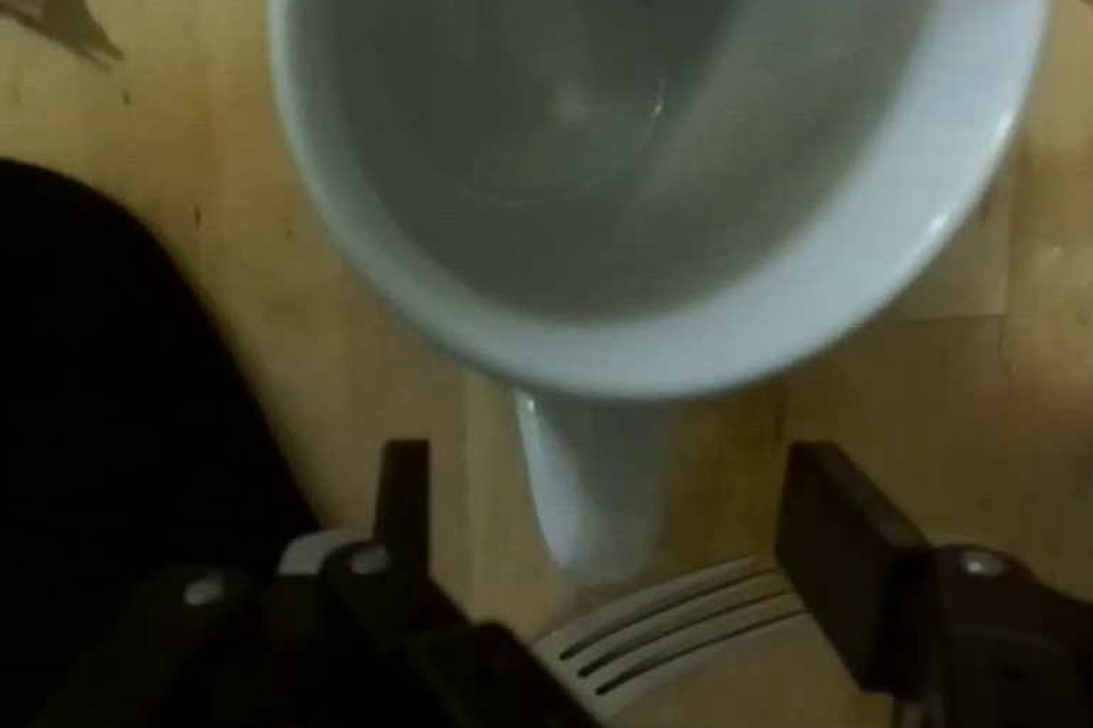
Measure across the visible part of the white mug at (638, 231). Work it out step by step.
Real span ≈ 6.6 cm
Edges: (328, 231), (953, 231)
Span in the image = 953 − 328 = 625 px
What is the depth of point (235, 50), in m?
0.193
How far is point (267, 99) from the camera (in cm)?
19.6
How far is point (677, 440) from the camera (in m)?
0.223
